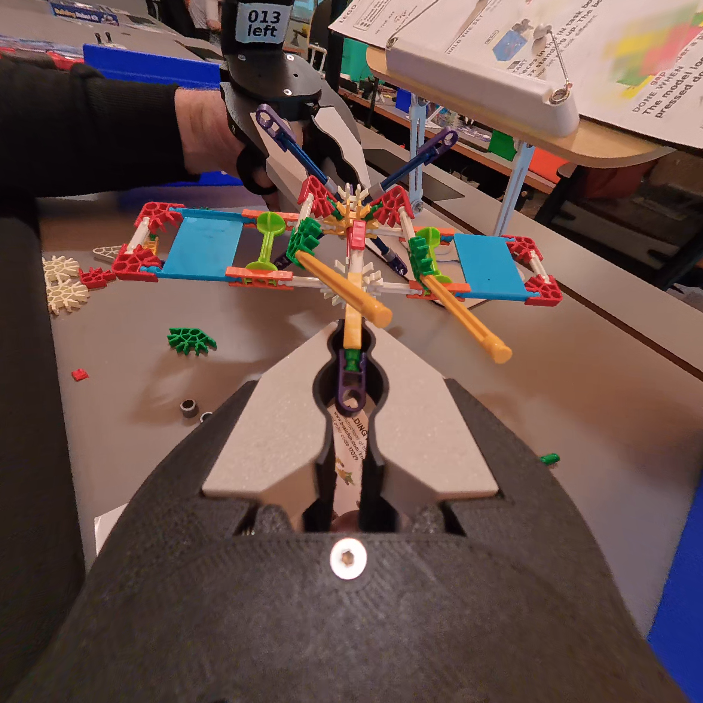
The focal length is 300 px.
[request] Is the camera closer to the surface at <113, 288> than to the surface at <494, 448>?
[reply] no
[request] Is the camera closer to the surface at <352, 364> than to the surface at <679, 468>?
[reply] yes
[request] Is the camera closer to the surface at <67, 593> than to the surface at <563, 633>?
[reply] no
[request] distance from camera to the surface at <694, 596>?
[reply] 6.0 inches from the camera.
